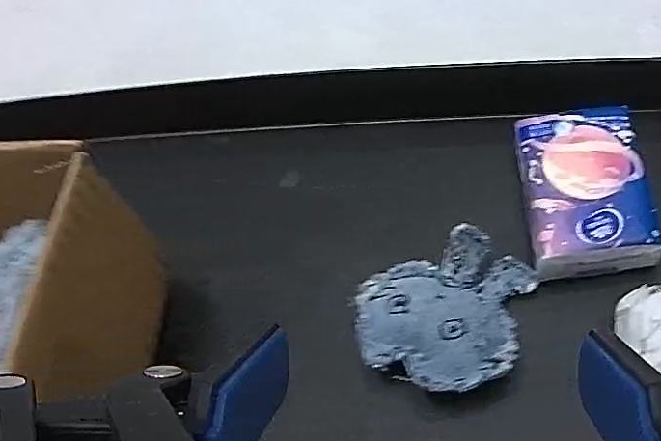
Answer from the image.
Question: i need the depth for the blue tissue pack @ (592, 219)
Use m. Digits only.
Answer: 0.275

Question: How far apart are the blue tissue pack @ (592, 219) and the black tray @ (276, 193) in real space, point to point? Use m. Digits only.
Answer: 0.142

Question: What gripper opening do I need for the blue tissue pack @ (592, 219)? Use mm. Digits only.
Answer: 51

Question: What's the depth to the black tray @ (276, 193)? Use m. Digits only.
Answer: 0.324

